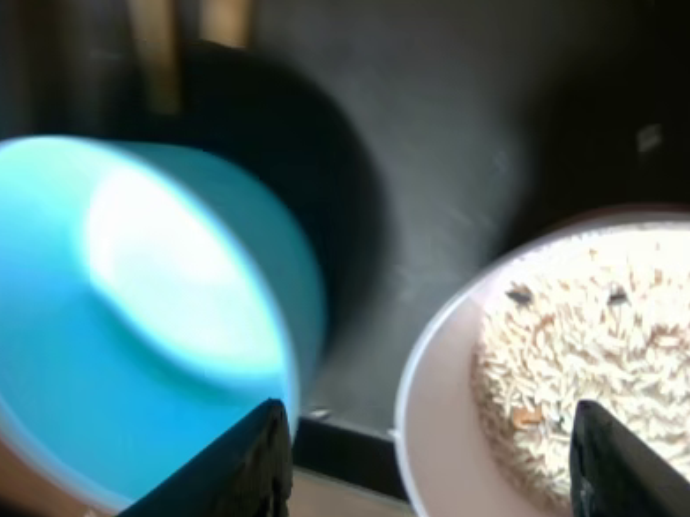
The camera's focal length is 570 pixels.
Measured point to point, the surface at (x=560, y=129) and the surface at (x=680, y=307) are 5.7 cm apart.
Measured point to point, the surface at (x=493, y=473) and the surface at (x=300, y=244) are 9.3 cm apart.
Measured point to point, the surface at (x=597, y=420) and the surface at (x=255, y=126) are 13.3 cm apart.
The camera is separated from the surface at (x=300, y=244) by 18.2 cm.
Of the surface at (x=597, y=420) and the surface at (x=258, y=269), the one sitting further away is the surface at (x=258, y=269).
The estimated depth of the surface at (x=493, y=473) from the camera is 17.5 cm.
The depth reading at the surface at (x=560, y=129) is 14.5 cm.
